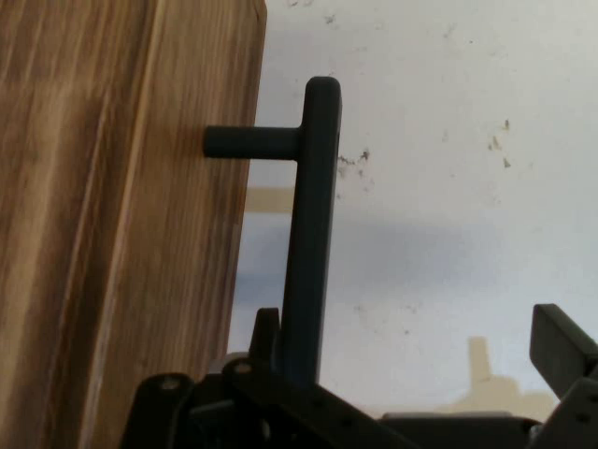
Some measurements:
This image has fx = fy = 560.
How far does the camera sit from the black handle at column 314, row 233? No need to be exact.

21 centimetres

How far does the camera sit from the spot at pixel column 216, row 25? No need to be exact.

24 centimetres

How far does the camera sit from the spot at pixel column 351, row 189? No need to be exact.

29 centimetres

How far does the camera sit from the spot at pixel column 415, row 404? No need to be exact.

26 centimetres

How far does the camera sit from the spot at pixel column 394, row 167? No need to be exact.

29 centimetres

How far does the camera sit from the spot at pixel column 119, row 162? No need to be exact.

17 centimetres

